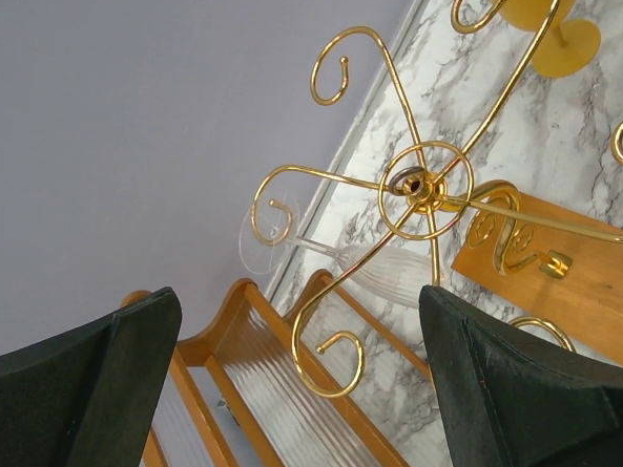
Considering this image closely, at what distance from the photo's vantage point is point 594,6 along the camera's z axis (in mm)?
493

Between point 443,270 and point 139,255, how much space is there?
0.43 m

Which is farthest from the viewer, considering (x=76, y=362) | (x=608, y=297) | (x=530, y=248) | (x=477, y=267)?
(x=477, y=267)

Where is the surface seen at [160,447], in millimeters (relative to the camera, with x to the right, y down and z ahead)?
(-152, 215, 407)

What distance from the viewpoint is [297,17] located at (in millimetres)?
597

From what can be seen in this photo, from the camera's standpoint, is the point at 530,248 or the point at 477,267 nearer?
the point at 530,248

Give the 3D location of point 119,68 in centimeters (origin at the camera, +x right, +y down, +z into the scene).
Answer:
(-22.7, -19.5, 49.2)

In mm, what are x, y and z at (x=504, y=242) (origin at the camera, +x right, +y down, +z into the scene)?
(153, 7, 322)

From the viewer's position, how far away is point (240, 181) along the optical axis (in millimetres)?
653

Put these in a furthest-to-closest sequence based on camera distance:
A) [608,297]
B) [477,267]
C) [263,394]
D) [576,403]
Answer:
[263,394], [477,267], [608,297], [576,403]

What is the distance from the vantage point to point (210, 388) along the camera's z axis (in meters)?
0.58

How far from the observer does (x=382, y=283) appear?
1.969 feet

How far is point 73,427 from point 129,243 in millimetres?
546

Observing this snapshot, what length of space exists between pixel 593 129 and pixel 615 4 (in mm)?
153

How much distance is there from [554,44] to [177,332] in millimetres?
562

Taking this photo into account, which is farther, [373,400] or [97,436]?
[373,400]

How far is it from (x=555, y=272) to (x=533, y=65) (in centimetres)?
27.3

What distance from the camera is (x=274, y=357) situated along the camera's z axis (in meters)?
0.53

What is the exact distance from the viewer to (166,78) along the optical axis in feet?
1.73

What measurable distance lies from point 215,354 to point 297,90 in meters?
0.42

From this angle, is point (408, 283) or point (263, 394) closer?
point (263, 394)

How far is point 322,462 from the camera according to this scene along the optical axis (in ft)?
1.65

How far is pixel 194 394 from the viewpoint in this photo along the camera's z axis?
37.5cm
